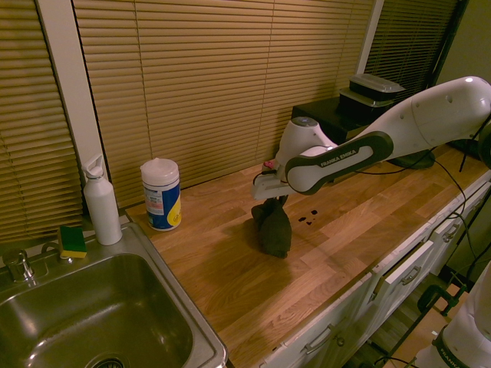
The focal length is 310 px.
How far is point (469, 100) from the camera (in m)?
0.513
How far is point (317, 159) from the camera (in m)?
0.681
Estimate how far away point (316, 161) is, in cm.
68.3
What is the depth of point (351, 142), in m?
0.630
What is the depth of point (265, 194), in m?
0.899
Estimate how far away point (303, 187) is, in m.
0.718
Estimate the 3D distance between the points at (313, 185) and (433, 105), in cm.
28.1
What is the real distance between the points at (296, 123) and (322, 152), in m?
0.099
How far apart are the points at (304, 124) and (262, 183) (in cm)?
20.1
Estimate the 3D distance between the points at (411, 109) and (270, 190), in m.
0.430
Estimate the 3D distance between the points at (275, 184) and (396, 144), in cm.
36.8
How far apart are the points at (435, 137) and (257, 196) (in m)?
0.470
